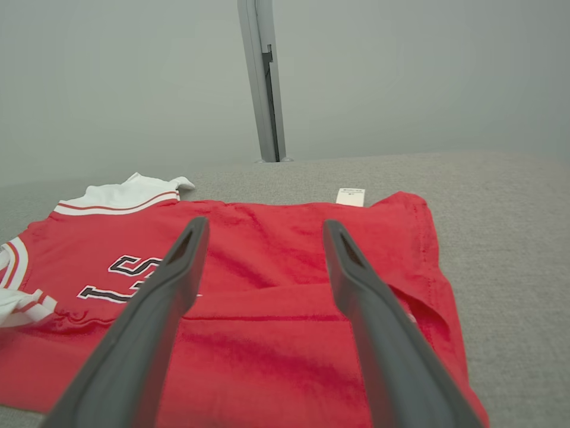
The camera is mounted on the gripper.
- Is the spot at [223, 405] less than 40cm away from where the picture was taken? (yes/no)
- Yes
- how far apart the spot at [101, 16] and the spot at [307, 413]
Reply in plain English.
- My estimate is 81.7cm.
- Checking: how far is the spot at [183, 47] from my camera right now? Reply in plain English.
- About 62.3cm.
- Estimate how far from the lens the spot at [155, 195] is. Reply in plain English.
- Looks like 34.4cm.
- Is distance camera to the spot at [101, 16] smaller than 30cm? (yes/no)
- No
- Is the spot at [307, 413] nearer to the camera than the spot at [51, 93], or the other way round? Reply in plain English.
- That would be the spot at [307, 413].
- Could you estimate how far the spot at [207, 115] is from the camera? Reply in plain English.
- It's roughly 70.4cm from the lens.
- In the actual world, the spot at [155, 195] is how far from the spot at [223, 405]? Reply in plain English.
- My estimate is 25.9cm.
